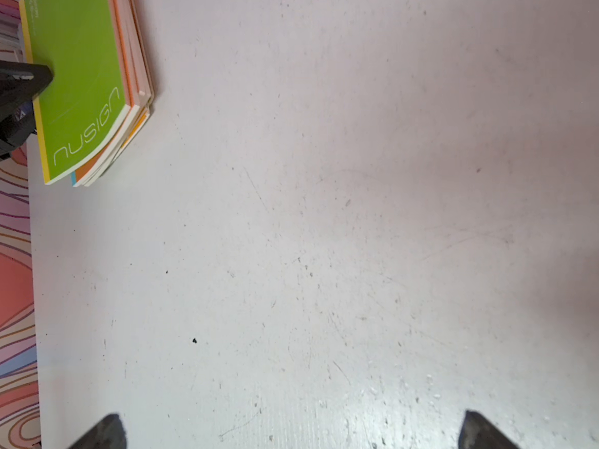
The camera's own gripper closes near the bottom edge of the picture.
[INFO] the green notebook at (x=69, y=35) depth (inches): 13.7
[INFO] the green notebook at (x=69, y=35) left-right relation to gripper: left
